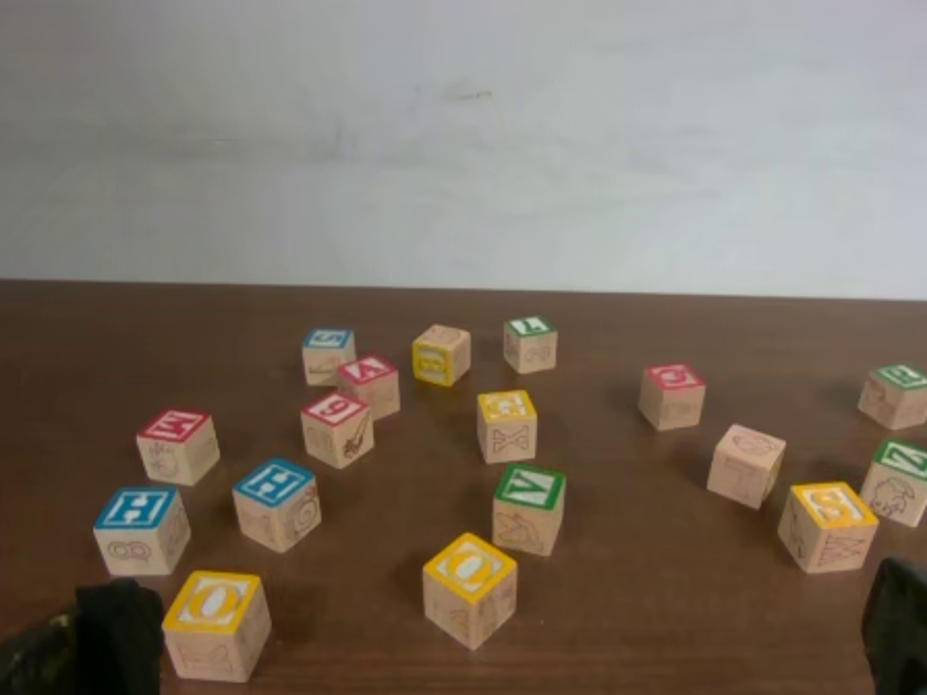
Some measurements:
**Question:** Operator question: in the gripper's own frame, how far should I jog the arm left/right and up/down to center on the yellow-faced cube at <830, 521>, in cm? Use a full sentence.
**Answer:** Aligning the claw with the yellow-faced cube at <830, 521> in the end effector's frame takes 16.3cm right and 13.3cm down.

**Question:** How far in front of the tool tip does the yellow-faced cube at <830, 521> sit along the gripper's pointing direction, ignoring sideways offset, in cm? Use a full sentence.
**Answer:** The approach depth from the fingertips to the yellow-faced cube at <830, 521> is about 18.7cm.

